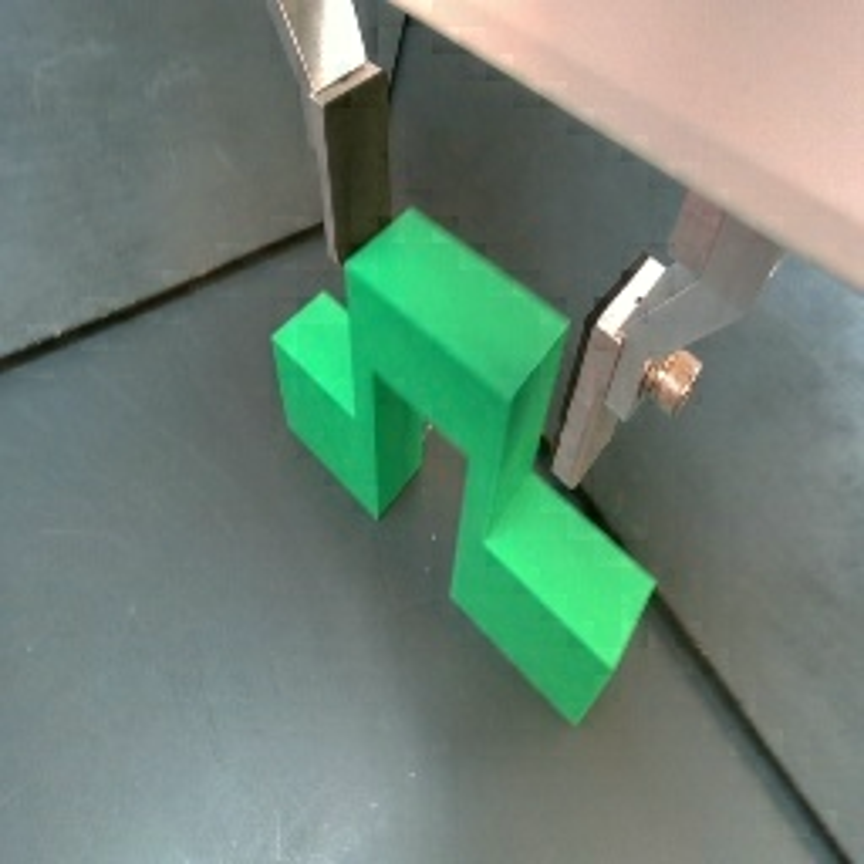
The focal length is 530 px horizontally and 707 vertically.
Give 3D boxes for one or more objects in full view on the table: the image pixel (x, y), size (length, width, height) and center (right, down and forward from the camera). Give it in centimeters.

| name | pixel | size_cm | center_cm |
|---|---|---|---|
| green bridge-shaped block | [433, 332] | [15.6, 3.1, 10.0] | [0.4, 0.3, 19.3] |

